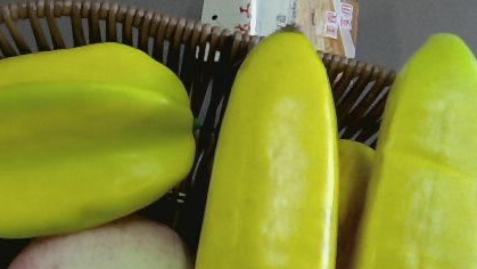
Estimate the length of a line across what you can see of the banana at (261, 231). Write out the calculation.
Physical size: about 3.6 cm
Edge pixels: (203, 225), (335, 240)
Size in the image = sqrt((335 - 203)^2 + (240 - 225)^2) = 133 px
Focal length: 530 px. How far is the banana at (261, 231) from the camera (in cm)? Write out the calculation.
Depth = focal length * physical size / size in the image = 530 * 3.6 / 133 = 14.3 cm
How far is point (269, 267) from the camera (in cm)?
13.6
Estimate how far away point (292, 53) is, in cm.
16.2
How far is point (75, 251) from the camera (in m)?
0.163
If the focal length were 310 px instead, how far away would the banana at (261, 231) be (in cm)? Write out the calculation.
Depth = focal length * physical size / size in the image = 310 * 3.6 / 133 = 8.4 cm
